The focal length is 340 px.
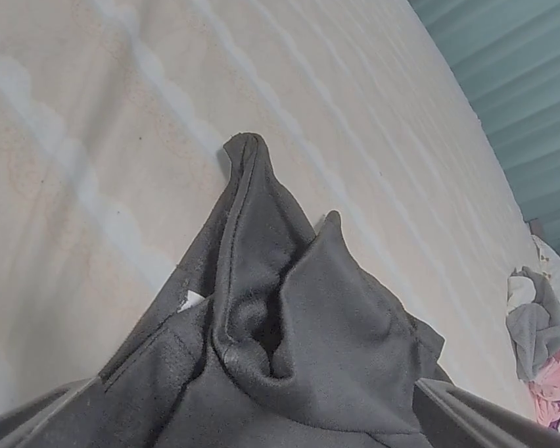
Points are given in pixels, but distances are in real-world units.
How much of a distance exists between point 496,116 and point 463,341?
1.46m

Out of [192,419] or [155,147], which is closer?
[192,419]

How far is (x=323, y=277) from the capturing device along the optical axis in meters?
0.20

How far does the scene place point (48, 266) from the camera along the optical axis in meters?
0.11

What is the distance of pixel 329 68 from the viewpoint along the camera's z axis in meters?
0.34

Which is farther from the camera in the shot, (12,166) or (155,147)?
(155,147)

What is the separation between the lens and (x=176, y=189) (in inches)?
6.45

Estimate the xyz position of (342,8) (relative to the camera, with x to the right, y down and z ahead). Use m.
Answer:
(0.096, -0.317, 0.451)

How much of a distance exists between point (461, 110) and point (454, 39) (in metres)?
0.68

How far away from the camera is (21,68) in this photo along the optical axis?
0.12 m

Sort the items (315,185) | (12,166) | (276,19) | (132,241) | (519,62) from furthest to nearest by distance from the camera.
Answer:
1. (519,62)
2. (276,19)
3. (315,185)
4. (132,241)
5. (12,166)

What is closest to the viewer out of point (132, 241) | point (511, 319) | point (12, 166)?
point (12, 166)

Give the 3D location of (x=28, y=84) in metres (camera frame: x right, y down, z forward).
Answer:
(-0.110, -0.062, 0.121)

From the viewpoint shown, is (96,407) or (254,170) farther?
(254,170)

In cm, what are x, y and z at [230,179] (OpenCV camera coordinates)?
(-2.8, -2.5, 18.8)

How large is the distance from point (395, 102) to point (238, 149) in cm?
34.5

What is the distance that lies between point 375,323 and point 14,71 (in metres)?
0.24

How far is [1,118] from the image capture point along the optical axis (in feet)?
0.36

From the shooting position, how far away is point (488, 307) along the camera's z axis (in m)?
0.49

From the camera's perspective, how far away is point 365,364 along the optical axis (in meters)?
0.20

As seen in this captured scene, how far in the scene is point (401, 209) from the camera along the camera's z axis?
34.5 cm

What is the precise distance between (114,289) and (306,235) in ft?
0.36

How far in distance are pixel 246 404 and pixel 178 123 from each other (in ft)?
0.48
